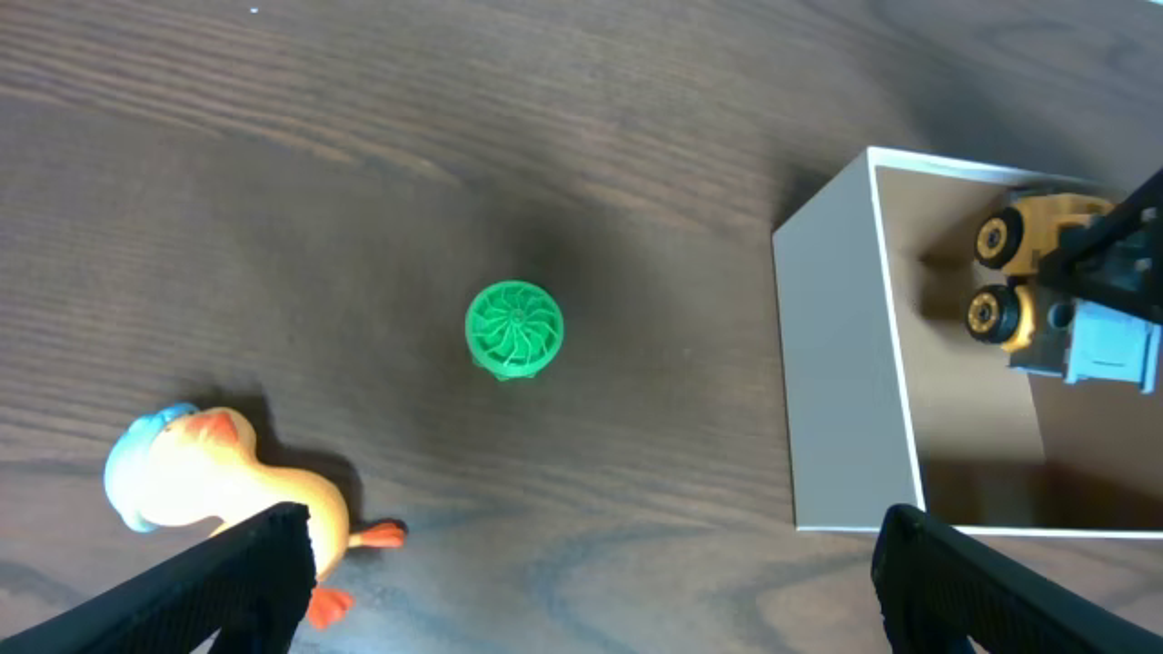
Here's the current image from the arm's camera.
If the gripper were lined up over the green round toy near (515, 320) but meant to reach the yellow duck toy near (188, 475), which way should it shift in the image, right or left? Left.
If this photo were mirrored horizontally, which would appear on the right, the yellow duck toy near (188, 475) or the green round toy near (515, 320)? The yellow duck toy.
